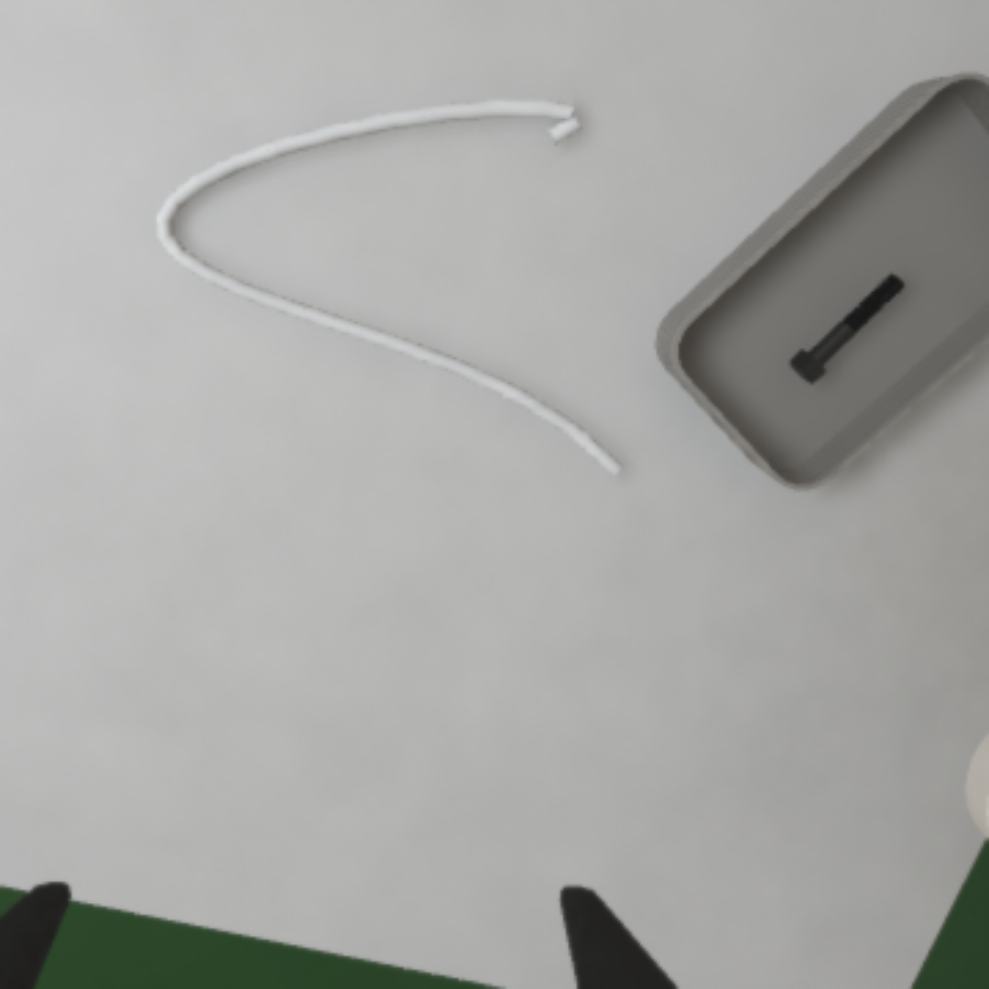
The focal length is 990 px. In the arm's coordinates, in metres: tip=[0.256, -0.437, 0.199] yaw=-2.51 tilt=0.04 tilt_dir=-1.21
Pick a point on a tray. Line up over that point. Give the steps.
Tray: pixel (907, 221)
Going straight down, the gripper lands at: (363, 434)
Offset right in the picture ≈ 0.212 m
Offset up in the picture ≈ 0.089 m
Picture right, in the arm's axes = (cos(yaw), sin(yaw)) = (cos(-2.51), sin(-2.51)) = (-0.807, -0.590)
Picture up, in the arm's axes = (-sin(yaw), cos(yaw)) = (0.590, -0.807)
Move = offset right * picture right + offset up * picture up = 0.212 * (-0.807, -0.590) + 0.089 * (0.590, -0.807) = (-0.119, -0.197) m
New position = tip + move = (0.256, -0.437) + (-0.119, -0.197) = (0.137, -0.634) m
Distance to move = sqrt((-0.119)^2 + (-0.197)^2) = 0.230 m
Lined up before moving (within 0.02 m)? 0.230 >= 0.02, so no
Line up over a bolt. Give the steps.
Bolt: pixel (844, 331)
Going straight down, the gripper lands at: (363, 434)
Offset right in the picture ≈ 0.188 m
Offset up in the picture ≈ 0.047 m
Picture right, in the arm's axes = (cos(yaw), sin(yaw)) = (cos(-2.51), sin(-2.51)) = (-0.807, -0.590)
Picture up, in the arm's axes = (-sin(yaw), cos(yaw)) = (0.590, -0.807)
Move = offset right * picture right + offset up * picture up = 0.188 * (-0.807, -0.590) + 0.047 * (0.590, -0.807) = (-0.124, -0.149) m
New position = tip + move = (0.256, -0.437) + (-0.124, -0.149) = (0.132, -0.586) m
Distance to move = sqrt((-0.124)^2 + (-0.149)^2) = 0.194 m
Lined up before moving (within 0.02 m)? 0.194 >= 0.02, so no
